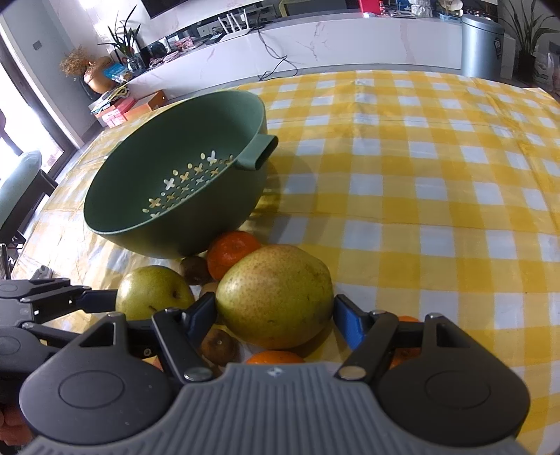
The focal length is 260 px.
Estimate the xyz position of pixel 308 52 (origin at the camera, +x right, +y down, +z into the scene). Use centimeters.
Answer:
(19.1, -108.5, 126.8)

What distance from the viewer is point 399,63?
1164 millimetres

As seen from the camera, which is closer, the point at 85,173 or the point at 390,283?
the point at 390,283

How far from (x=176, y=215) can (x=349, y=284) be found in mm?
127

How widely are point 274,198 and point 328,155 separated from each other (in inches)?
2.96

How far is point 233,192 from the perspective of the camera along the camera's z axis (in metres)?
0.18

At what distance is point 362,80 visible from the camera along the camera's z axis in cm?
34.2

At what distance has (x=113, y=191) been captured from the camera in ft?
0.81

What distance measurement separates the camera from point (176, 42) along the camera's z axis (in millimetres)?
1526

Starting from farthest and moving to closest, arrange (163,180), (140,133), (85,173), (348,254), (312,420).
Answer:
1. (85,173)
2. (163,180)
3. (140,133)
4. (348,254)
5. (312,420)

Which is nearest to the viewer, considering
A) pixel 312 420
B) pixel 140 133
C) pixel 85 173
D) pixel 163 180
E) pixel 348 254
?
pixel 312 420

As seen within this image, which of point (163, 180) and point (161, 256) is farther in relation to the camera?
point (163, 180)

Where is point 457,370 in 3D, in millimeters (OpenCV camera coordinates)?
(47, 35, 49)

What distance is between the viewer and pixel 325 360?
6.16 inches

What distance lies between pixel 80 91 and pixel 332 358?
3030mm

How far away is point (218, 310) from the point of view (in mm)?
129

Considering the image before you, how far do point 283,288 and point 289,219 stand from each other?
4.58 inches

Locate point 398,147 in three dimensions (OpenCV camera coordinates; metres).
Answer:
(0.129, -0.094, 0.244)

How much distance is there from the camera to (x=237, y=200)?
0.607ft

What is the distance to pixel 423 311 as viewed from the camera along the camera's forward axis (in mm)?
154

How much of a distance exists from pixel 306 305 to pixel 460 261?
0.13 meters

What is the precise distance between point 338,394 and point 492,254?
0.629 ft

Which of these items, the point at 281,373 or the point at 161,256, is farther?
the point at 161,256
